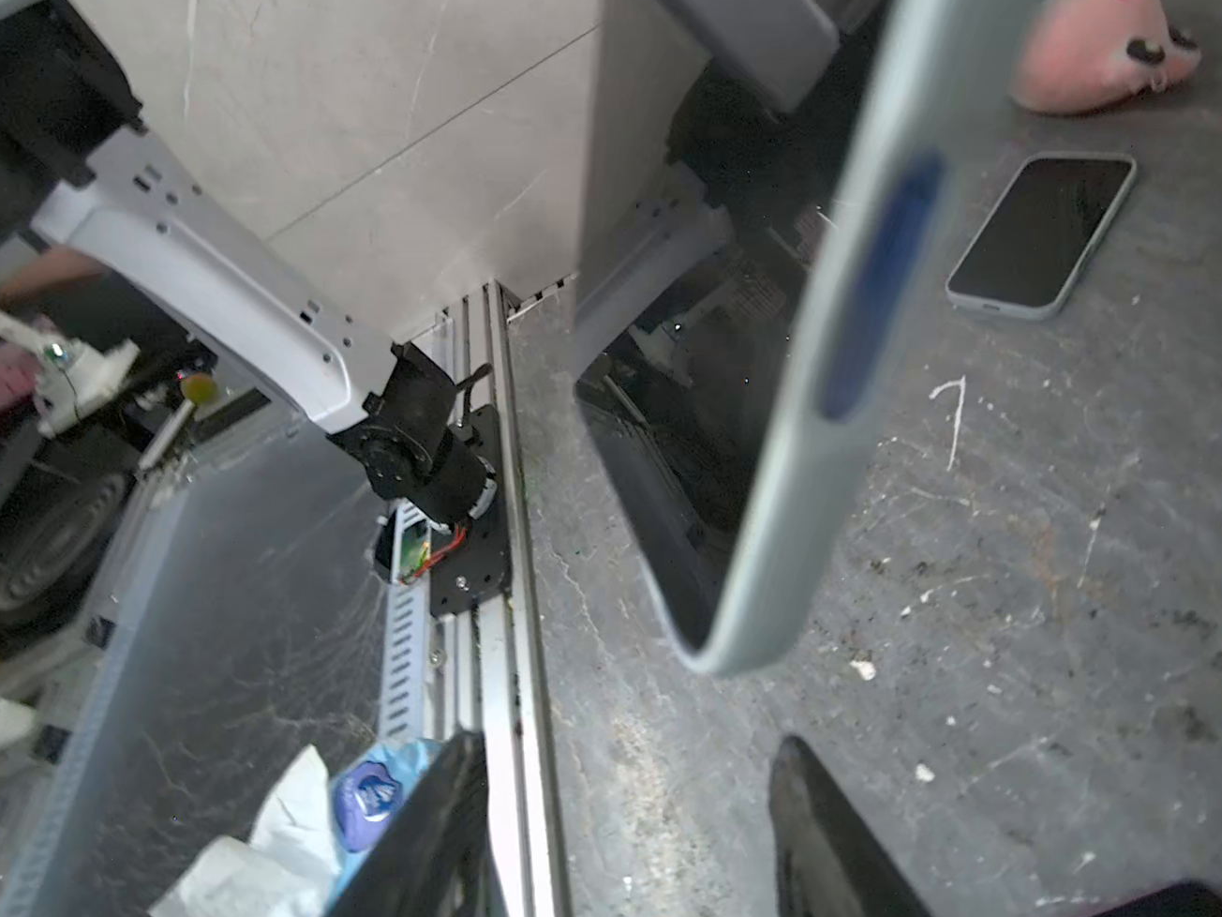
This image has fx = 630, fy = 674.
To grasp the phone at (x=1025, y=258), the gripper must open about 0.077 m.
The phone at (x=1025, y=258) appears at a camera distance of 0.444 m.
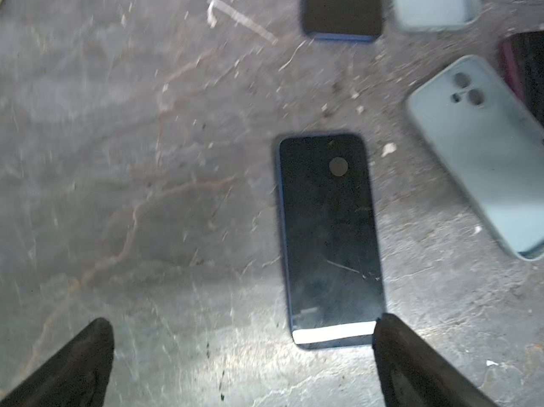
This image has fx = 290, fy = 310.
The phone at (x=326, y=200) appears at a camera distance of 0.221 m.
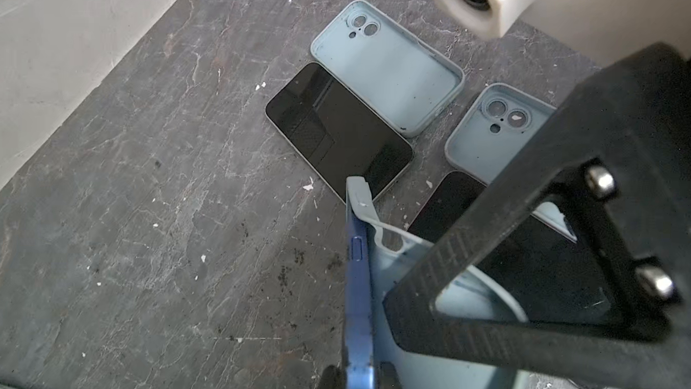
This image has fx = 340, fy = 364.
The pale blue-grey phone case at (x=400, y=76) appears at a camera distance of 0.313 m.
